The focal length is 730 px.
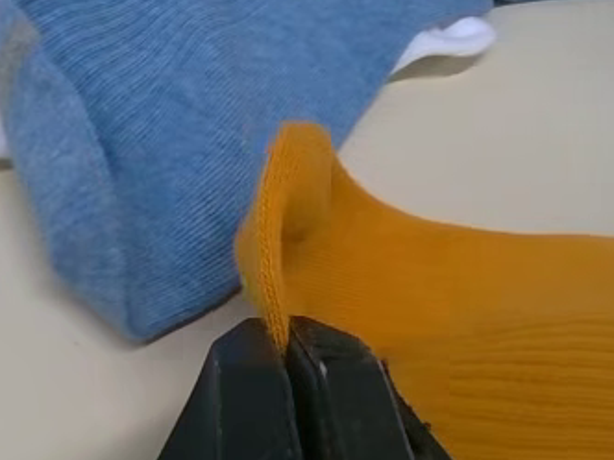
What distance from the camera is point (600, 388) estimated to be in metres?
0.13

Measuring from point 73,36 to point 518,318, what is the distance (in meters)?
0.11

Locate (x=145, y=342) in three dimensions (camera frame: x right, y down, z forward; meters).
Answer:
(-0.030, 0.021, 0.134)

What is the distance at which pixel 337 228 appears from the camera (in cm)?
14.4

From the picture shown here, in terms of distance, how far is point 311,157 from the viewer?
0.12m

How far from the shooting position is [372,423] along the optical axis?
0.07 meters

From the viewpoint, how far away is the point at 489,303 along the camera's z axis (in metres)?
0.14

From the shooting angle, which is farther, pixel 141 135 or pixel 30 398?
pixel 141 135

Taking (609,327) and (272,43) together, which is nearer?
(609,327)

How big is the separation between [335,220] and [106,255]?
4.5 centimetres

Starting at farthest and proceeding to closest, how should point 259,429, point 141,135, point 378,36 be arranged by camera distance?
point 378,36
point 141,135
point 259,429

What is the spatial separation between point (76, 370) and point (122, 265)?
0.069 feet

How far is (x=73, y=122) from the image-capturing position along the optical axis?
0.13m

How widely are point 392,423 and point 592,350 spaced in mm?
78

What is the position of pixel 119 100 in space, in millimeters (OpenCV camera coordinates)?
(-42, -29, 162)

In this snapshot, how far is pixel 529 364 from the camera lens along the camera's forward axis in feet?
0.43

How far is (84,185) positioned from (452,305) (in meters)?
0.07

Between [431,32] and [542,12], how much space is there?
0.228 ft

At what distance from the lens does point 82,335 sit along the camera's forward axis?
0.433ft

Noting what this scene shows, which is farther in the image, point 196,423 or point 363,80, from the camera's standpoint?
point 363,80

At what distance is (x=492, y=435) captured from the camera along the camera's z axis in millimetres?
124

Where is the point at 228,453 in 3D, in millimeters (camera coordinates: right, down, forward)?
(-7, 20, 64)

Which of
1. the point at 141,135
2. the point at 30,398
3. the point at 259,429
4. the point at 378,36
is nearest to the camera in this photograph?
the point at 259,429
